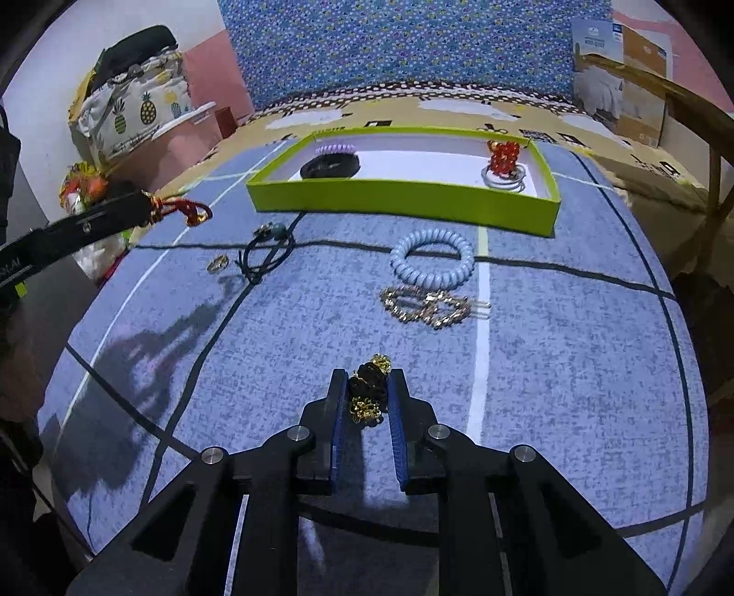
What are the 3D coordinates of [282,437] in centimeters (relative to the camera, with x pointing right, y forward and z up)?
(-2.5, 7.5, -3.8)

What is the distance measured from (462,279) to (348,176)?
0.176 meters

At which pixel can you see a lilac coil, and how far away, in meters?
[337, 148], 0.283 meters

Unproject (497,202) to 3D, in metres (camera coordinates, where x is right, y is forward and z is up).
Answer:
(0.094, 0.175, 0.075)

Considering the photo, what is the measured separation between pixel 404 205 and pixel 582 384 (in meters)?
0.173

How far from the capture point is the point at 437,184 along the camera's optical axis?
0.601 ft

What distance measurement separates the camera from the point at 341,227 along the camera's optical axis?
214mm

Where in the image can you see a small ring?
[218, 264]

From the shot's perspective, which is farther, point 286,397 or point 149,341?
point 149,341

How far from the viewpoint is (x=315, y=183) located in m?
0.215

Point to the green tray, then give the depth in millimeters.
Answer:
(404, 200), 202 millimeters

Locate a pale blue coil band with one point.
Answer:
(431, 259)

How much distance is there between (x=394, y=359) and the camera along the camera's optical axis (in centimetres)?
13.9

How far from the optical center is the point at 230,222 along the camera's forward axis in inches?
10.31

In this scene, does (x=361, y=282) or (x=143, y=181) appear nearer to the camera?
(x=361, y=282)

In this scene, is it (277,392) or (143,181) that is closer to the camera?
(277,392)

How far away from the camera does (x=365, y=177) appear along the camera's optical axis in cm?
26.8

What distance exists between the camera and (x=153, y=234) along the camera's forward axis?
0.292 meters

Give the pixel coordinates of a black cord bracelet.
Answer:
(264, 255)

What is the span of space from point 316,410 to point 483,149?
318mm

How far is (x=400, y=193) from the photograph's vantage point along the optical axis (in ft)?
0.651

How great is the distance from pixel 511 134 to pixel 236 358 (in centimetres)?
71.4

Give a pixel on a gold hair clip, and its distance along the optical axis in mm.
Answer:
(427, 306), 156 mm
